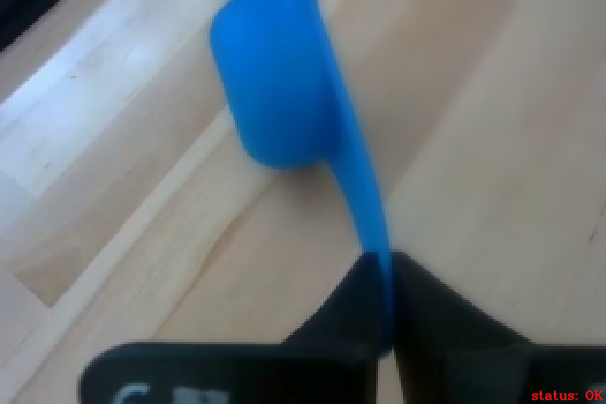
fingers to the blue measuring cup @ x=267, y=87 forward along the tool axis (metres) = 0.038
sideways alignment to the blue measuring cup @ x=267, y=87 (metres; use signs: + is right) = -0.038
